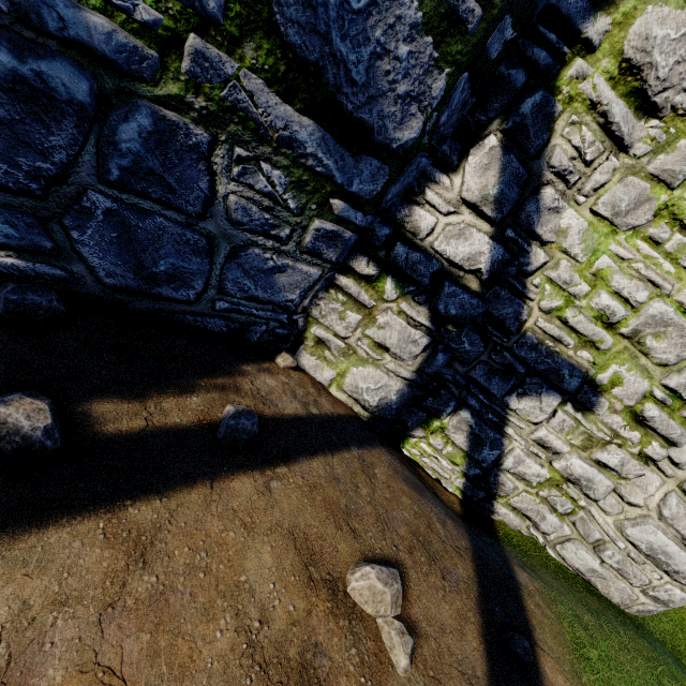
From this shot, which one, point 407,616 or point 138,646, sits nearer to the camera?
point 138,646

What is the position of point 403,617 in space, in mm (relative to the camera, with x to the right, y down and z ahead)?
(369, 1674, 2088)

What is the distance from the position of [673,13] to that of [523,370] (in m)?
3.05

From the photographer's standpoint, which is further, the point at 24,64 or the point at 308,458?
the point at 308,458

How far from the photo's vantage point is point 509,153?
3061mm

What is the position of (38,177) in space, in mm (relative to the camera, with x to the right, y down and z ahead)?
(-1732, -941, 1948)

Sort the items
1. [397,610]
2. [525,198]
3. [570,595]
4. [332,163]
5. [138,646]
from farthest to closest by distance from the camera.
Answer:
1. [570,595]
2. [525,198]
3. [332,163]
4. [397,610]
5. [138,646]

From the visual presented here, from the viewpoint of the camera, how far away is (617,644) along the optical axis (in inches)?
123

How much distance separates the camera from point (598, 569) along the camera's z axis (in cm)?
394

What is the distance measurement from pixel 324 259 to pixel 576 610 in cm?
407

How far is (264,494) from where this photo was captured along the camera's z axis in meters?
2.18

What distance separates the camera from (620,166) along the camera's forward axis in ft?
10.1

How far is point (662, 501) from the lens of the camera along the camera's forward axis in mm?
3584

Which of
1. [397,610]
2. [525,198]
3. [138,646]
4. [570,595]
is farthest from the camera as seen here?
[570,595]

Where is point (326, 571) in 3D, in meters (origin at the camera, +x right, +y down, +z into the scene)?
(-0.10, 1.34, 2.02)

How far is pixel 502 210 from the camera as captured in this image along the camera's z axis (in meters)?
3.19

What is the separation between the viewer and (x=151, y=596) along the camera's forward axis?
4.90 feet

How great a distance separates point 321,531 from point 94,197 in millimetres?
2533

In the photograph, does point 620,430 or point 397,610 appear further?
point 620,430

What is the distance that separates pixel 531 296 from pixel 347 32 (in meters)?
2.71

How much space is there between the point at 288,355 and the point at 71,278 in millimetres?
1929

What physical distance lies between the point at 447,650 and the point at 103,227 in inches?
136

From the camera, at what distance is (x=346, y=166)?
262 cm
